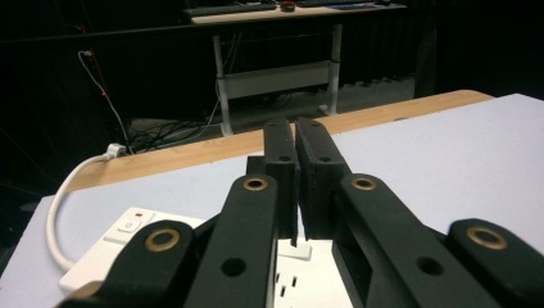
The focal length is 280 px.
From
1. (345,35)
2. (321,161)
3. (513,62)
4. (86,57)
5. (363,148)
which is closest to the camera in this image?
(321,161)

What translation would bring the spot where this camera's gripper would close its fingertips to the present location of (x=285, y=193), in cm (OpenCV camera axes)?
(-0.6, 0.5, -3.0)

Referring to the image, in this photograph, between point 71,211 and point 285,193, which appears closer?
point 285,193

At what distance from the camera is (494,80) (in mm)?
1166

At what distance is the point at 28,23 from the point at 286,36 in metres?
1.432

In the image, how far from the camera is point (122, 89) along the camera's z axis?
1725 millimetres

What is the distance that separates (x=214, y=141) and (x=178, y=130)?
1571mm

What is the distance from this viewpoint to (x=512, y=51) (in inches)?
42.95

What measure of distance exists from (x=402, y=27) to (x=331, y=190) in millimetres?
2929

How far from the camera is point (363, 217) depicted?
0.063m

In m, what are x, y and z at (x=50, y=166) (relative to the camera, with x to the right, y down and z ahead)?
(-0.962, 0.056, 1.205)

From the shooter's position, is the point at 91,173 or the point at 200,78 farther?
the point at 200,78

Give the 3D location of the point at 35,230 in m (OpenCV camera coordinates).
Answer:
(-0.233, 0.076, 0.273)

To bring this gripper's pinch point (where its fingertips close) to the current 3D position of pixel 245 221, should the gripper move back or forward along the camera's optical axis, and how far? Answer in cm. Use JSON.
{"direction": "back", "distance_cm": 5.1}

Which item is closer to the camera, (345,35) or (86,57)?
(86,57)

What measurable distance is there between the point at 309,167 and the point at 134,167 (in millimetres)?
386

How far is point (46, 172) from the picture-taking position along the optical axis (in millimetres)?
1178

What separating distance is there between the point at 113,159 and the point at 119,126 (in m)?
1.422

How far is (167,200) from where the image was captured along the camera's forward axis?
30.9 cm

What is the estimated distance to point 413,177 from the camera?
0.329 metres

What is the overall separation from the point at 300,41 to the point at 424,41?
0.858 m

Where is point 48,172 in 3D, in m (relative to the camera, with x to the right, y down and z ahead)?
(-0.958, 0.083, 1.186)

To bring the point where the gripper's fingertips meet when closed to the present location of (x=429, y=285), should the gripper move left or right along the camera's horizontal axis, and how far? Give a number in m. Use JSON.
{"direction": "right", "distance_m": 0.016}

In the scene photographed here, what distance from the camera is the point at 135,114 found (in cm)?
182.3

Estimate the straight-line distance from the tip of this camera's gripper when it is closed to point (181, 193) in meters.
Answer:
0.240

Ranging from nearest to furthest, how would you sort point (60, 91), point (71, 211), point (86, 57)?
point (71, 211) → point (60, 91) → point (86, 57)

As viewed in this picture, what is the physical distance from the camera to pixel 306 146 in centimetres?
8.8
